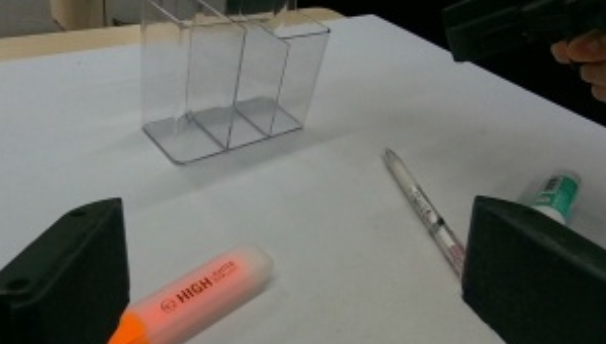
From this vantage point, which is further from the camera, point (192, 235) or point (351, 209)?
point (351, 209)

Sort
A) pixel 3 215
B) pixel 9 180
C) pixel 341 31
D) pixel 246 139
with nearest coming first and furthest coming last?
pixel 3 215, pixel 9 180, pixel 246 139, pixel 341 31

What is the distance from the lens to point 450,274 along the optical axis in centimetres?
28.8

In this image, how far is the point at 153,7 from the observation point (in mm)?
275

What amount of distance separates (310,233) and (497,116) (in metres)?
0.310

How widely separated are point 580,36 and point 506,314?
280 mm

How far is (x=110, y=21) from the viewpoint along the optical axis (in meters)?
1.701

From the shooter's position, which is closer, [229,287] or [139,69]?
[229,287]

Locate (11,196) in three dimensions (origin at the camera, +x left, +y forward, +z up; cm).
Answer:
(17.6, 25.3, -1.5)

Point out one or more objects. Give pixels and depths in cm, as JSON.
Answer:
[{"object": "pen", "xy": [427, 215], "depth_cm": 32.2}, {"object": "organizer", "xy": [236, 66], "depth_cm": 29.2}, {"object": "highlighter", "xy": [186, 303], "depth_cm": 21.0}]

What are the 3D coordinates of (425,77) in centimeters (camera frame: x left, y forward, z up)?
(-14.4, 55.1, 11.2)

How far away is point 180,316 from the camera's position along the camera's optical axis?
0.206 meters

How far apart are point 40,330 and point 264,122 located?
296 millimetres

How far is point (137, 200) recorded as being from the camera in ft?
0.905

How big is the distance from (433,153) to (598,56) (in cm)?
13.9

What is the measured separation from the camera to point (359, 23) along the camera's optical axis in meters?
0.669

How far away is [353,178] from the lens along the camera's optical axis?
1.147ft

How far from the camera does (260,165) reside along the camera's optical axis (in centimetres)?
33.6
